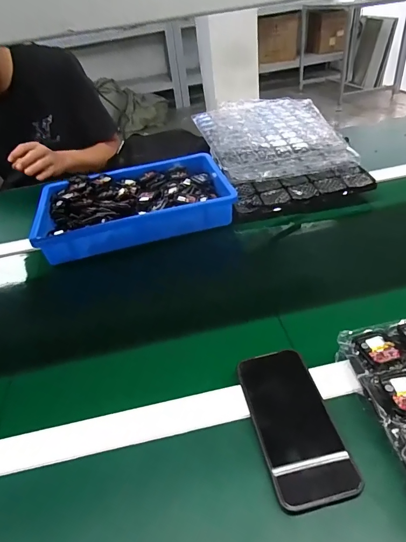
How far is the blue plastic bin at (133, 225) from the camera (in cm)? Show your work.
Edges: (29, 233), (235, 189)
Physical size across the line of sight ≈ 42.8 cm
Size in pixels = sqrt((235 - 29)^2 + (233 - 189)^2) = 211 px
Focal length ≈ 370 px
Depth = focal length * physical size / size in pixels = 370 * 42.8 / 211 = 75.1 cm
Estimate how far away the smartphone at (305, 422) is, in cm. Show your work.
Edges: (274, 353), (324, 506)
Physical size across the line of sight ≈ 16.8 cm
Size in pixels = sqrt((324 - 274)^2 + (506 - 353)^2) = 161 px
Depth = focal length * physical size / size in pixels = 370 * 16.8 / 161 = 38.6 cm
